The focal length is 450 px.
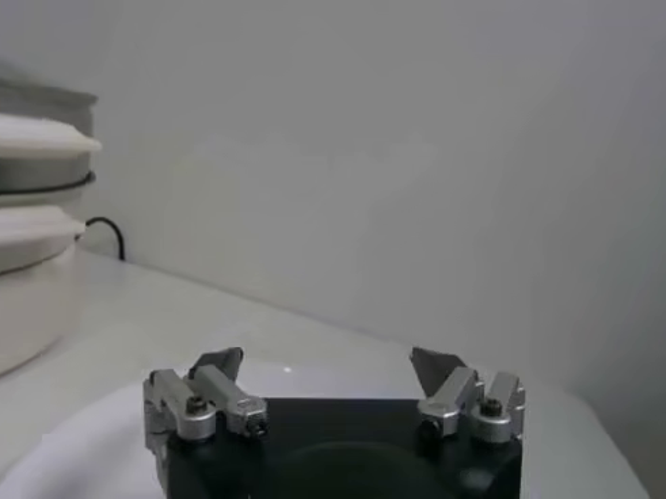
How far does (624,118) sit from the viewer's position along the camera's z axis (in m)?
0.464

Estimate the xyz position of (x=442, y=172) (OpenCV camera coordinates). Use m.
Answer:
(0.124, -0.087, 0.512)

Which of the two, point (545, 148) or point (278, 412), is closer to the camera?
point (278, 412)

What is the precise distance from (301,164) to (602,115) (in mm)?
326

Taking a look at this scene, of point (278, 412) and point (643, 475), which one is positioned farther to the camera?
point (643, 475)

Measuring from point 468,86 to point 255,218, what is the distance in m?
0.295

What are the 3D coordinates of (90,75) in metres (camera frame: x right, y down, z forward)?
(-0.334, -0.239, 0.589)

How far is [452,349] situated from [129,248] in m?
0.461

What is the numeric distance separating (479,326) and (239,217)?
1.073 ft

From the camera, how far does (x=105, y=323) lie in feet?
1.460

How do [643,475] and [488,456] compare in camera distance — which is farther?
[643,475]

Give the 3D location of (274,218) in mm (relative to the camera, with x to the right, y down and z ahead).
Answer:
(-76, -39, 566)

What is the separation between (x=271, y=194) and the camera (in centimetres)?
56.2

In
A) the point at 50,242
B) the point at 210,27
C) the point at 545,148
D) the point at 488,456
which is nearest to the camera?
the point at 488,456

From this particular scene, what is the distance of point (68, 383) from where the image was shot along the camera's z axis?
0.341 m

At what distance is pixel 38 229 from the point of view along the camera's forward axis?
11.20 inches

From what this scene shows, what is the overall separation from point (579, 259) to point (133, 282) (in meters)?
0.531

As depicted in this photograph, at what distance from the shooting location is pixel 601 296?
500mm

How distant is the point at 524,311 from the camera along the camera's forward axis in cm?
52.1

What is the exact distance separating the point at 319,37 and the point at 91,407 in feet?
1.463

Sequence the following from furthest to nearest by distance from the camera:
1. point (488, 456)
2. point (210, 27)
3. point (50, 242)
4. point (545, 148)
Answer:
point (210, 27) → point (545, 148) → point (50, 242) → point (488, 456)

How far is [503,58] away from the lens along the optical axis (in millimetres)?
478

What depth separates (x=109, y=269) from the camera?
1.909 feet
